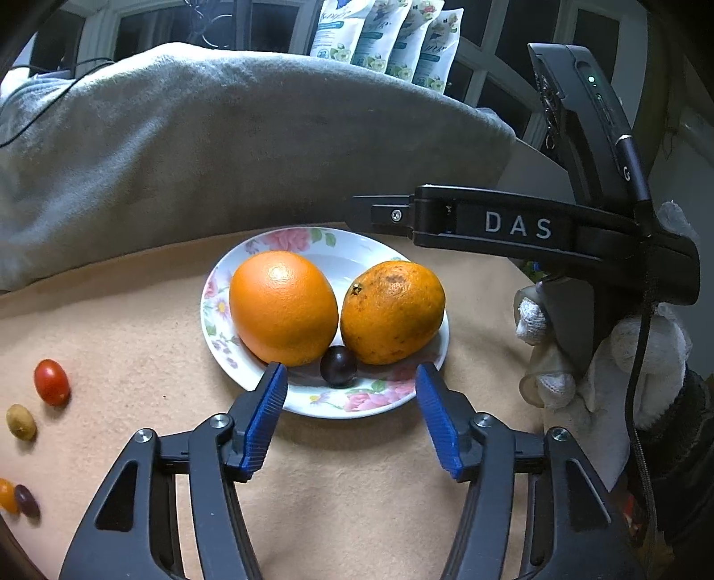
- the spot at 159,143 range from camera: 14.2 cm
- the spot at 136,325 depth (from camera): 16.3 cm
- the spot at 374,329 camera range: 15.3 cm
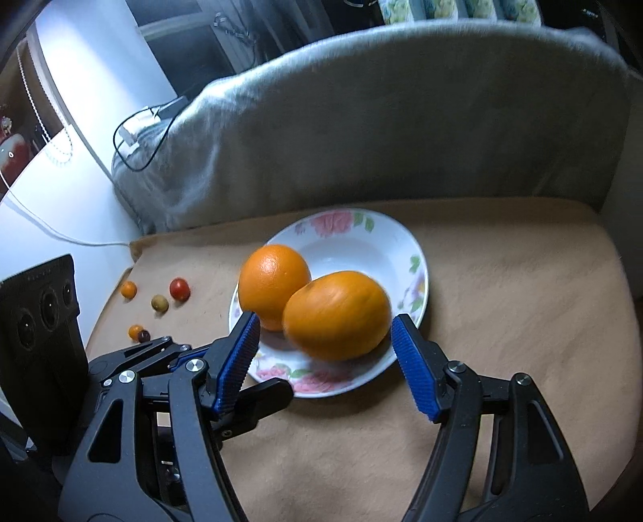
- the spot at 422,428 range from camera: 12.6 cm
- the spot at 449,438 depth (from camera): 4.4 cm
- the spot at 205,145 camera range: 25.0 cm
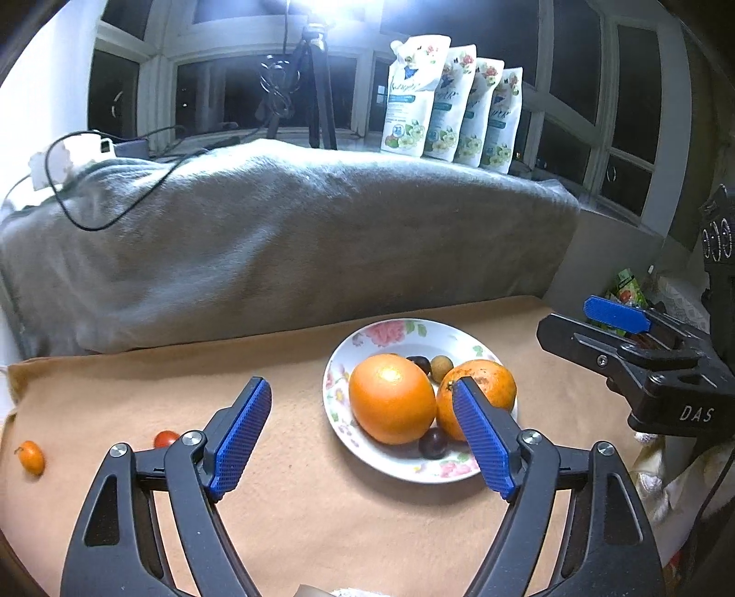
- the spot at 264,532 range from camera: 14.5 cm
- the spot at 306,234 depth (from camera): 23.0 cm
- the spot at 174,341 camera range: 24.3 cm
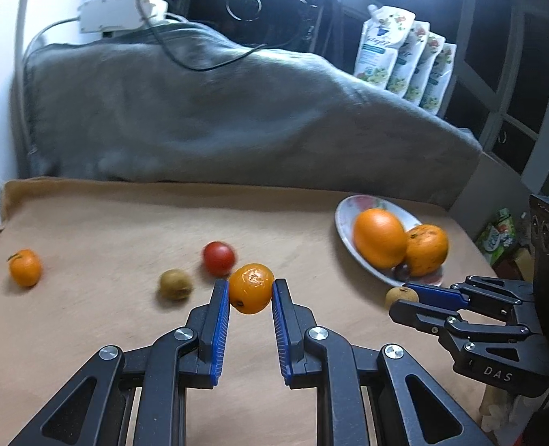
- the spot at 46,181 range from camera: 21.0 cm
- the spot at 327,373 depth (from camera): 6.3 cm
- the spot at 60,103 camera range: 19.2 cm
